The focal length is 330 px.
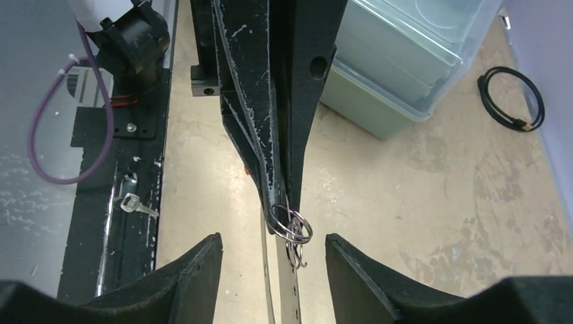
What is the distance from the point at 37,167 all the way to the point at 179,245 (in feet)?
0.72

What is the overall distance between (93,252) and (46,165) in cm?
14.2

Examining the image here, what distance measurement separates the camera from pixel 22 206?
42.5cm

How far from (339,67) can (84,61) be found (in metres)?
0.40

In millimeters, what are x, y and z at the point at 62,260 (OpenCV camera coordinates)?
(-288, 127, 412)

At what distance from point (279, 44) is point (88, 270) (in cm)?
41.3

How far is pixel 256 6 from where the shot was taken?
0.13 metres

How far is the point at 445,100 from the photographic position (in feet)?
2.13

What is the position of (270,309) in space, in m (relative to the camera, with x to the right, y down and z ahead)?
(-0.022, 0.200, 0.442)

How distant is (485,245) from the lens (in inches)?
21.75

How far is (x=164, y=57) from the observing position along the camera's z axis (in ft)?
1.81

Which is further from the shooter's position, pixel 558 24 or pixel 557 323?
pixel 558 24

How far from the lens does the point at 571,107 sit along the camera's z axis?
25.32 inches

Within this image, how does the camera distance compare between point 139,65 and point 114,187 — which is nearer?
point 139,65

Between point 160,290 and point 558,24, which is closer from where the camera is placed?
point 160,290

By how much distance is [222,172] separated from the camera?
1.658ft

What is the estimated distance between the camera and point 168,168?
49.1 cm
